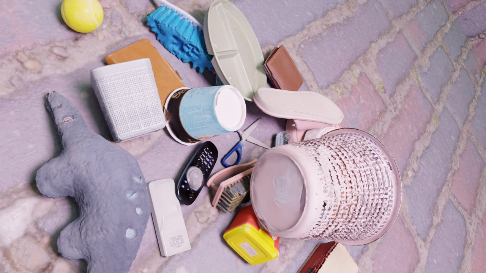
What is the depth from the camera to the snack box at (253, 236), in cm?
64.3
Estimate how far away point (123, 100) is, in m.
0.513
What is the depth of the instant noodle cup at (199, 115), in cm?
62.3
